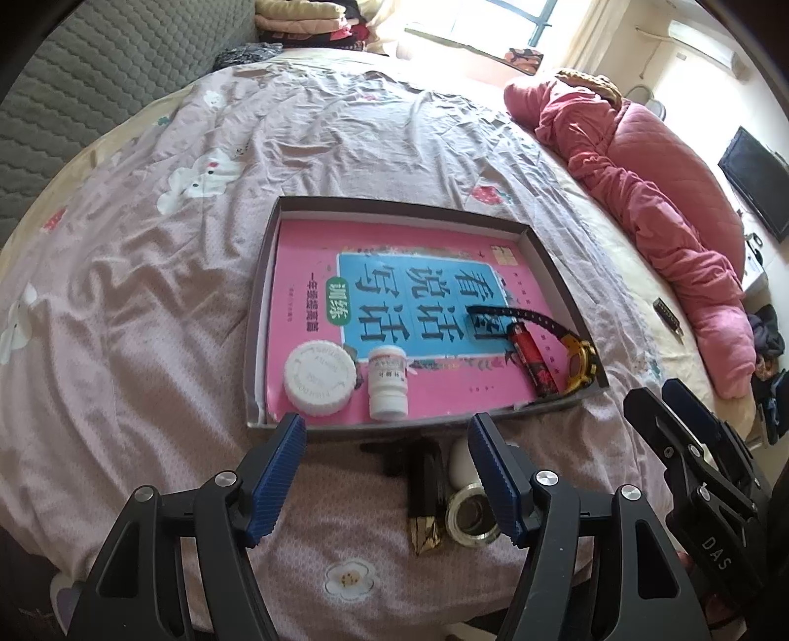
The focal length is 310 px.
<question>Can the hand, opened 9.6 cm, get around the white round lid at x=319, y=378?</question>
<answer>Yes.</answer>
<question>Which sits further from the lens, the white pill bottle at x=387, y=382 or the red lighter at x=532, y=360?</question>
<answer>The red lighter.</answer>
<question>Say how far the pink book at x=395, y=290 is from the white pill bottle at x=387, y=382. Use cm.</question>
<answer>10.5 cm.</answer>
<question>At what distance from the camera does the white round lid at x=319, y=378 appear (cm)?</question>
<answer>19.6 cm.</answer>
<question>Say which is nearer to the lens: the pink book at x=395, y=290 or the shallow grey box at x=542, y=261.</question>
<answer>The pink book.</answer>
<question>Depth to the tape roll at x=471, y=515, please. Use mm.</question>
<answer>179 mm.</answer>
